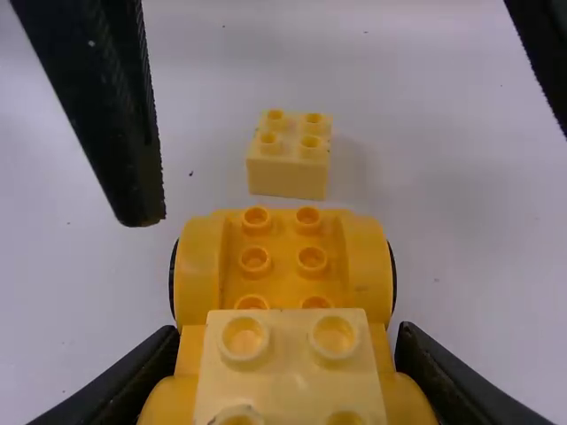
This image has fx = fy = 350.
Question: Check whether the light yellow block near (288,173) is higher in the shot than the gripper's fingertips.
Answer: Yes.

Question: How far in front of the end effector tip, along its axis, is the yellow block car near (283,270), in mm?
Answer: Around 10 millimeters forward.

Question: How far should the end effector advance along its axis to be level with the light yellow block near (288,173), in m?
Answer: 0.063 meters.

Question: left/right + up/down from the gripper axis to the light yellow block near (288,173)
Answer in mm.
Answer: Shift 1 millimeter right and 27 millimeters up.

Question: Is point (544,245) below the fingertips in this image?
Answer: No.

